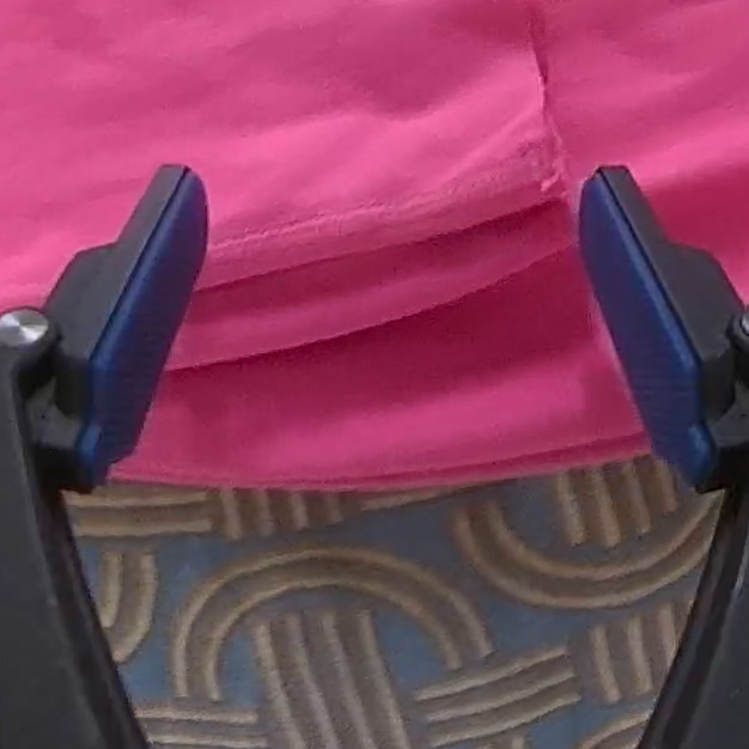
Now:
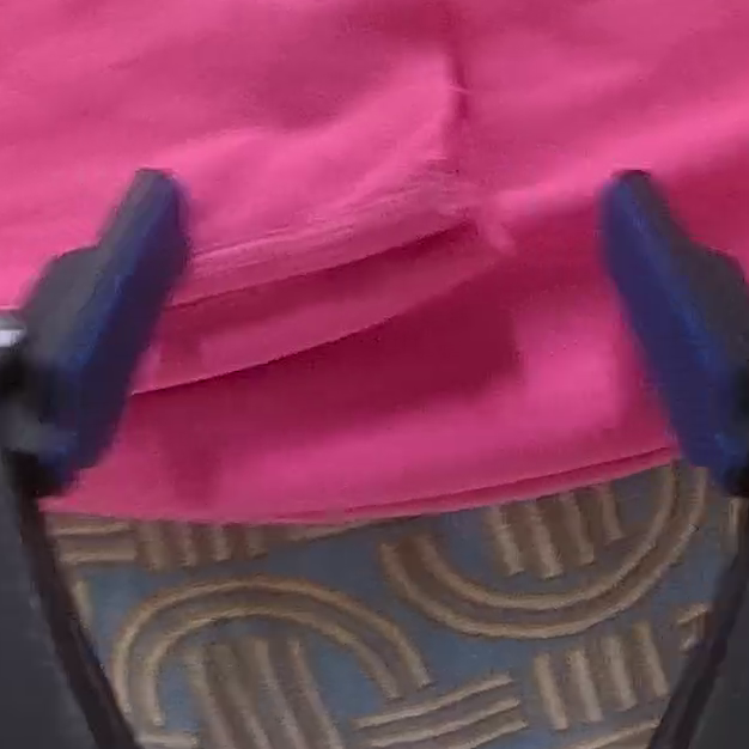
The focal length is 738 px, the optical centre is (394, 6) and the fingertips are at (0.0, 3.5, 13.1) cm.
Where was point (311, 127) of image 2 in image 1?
[411, 112]
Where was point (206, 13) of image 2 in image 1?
[312, 6]
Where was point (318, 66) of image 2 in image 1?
[418, 58]
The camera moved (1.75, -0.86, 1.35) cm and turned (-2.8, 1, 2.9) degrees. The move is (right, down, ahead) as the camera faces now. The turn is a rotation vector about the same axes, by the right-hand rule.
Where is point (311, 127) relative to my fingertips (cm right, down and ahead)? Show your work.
In image 1: (411, 112)
Lens distortion: small
With the camera's turn undone = (411, 112) rotated by (2.8, -1, -2.9) degrees = (402, 75)
Shift in x = 402 - 311 = 91 px
Pixels from centre = 402 - 394 = 8 px
Depth = (focal length * move right - pixels from centre * move ahead) / shift = (738 * 1.75 - 8 * 1.35) / 91 = (1291.5 - 10.8) / 91 = 1280.7 / 91 = 14.1 cm
Right of the camera = (x - centre x) * depth / focal length = (311 - 394) * 14.1 / 738 = -1.6 cm
Down from the camera = (y - centre y) * depth / focal length = (127 - 6) * 14.1 / 738 = 2.3 cm
From the fingertips = (right, down, depth) - fingertips = (-1.6, 2.3, 14.1) - (0.0, 3.5, 13.1) = (-1.6, -1.2, 1.0) cm
Would closing now pinch that exact spot? maybe
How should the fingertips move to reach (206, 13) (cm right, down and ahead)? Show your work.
In image 1: (312, 6)
Lens distortion: small
With the camera's turn undone = (312, 6) rotated by (2.8, -1, -2.9) degrees = (298, -26)
Shift in x = 298 - 206 = 92 px
Pixels from centre = 298 - 394 = -96 px
Depth = (focal length * move right - pixels from centre * move ahead) / shift = (738 * 1.75 - (-96) * 1.35) / 92 = (1291.5 - (-129.6)) / 92 = 1421.1 / 92 = 15.4 cm
Right of the camera = (x - centre x) * depth / focal length = (206 - 394) * 15.4 / 738 = -3.9 cm
Down from the camera = (y - centre y) * depth / focal length = (13 - 6) * 15.4 / 738 = 0.1 cm
From the fingertips = (right, down, depth) - fingertips = (-3.9, 0.1, 15.4) - (0.0, 3.5, 13.1) = (-3.9, -3.4, 2.3) cm
Would closing now pinch that exact spot? no
